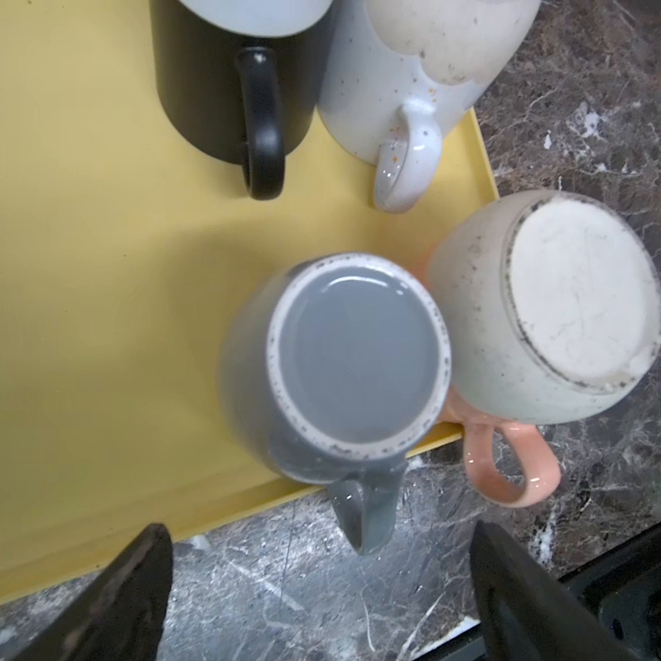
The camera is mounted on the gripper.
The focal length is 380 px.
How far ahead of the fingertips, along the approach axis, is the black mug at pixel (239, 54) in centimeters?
11.8
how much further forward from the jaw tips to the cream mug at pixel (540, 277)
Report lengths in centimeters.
6.2
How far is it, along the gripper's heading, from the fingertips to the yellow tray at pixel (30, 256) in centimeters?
11.4
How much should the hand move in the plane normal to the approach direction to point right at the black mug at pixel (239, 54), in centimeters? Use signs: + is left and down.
3.0, -11.4
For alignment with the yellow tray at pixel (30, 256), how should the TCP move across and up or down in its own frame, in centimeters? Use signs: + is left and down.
13.5, -4.0
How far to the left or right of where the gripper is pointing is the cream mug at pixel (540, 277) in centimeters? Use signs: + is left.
-7.7
